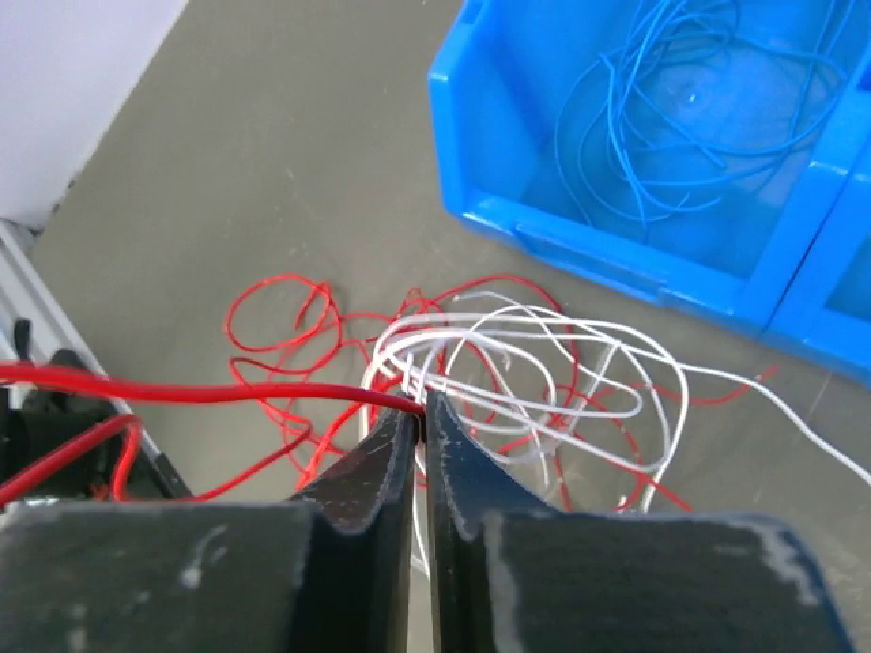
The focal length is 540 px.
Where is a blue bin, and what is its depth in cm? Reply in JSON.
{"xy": [645, 176], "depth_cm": 28.3}
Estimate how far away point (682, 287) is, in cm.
21.5
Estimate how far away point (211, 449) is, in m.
0.371
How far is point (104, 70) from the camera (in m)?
0.530
